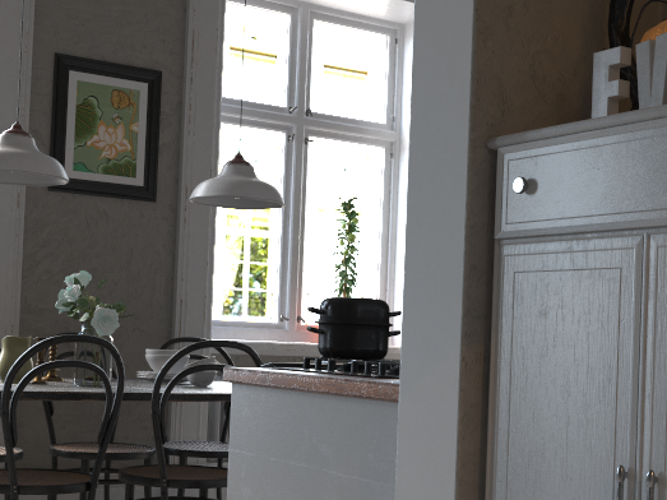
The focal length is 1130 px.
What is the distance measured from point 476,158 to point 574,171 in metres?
0.21

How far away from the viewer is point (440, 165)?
2019 millimetres

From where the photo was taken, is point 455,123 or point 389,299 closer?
point 455,123

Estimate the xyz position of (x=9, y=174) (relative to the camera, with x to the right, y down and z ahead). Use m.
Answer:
(-1.19, -0.28, 4.15)

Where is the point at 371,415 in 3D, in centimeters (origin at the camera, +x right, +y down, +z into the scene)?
(8, 33, 222)

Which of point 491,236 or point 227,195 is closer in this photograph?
point 491,236

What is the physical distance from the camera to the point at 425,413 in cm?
200

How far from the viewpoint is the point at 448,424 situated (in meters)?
1.94

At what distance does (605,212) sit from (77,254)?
3693 millimetres

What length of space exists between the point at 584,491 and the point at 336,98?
912 cm

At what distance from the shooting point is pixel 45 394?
11.8 feet

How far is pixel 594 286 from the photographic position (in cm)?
175

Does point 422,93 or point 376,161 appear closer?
point 422,93

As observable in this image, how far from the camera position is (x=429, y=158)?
205 cm

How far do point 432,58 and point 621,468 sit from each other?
82 cm

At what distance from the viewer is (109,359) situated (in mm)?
3954

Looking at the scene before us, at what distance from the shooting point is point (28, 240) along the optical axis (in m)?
4.96

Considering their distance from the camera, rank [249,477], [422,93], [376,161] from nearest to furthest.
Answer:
[422,93] → [249,477] → [376,161]

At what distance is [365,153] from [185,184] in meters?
5.59

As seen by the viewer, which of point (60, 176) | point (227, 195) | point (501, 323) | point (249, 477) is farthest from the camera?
point (227, 195)

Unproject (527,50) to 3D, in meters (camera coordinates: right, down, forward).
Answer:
(0.34, -0.35, 2.03)

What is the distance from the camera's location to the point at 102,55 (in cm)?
519

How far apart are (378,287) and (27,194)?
2.26 m
